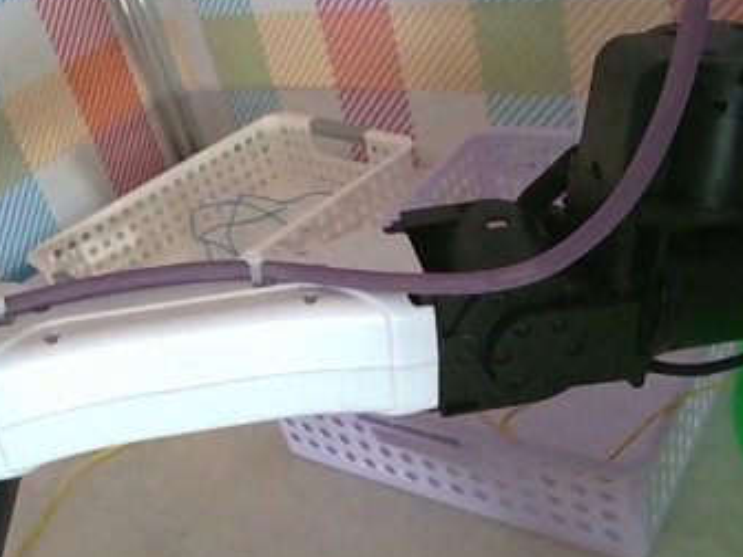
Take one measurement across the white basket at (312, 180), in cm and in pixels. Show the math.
Physical size ≈ 33.7 cm
Edges: (39, 269), (408, 139)
Size in the image = √((408 - 39)² + (269 - 139)²) = 391 px
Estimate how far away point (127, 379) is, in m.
0.305
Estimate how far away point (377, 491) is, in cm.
53.6
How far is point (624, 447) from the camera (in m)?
0.504
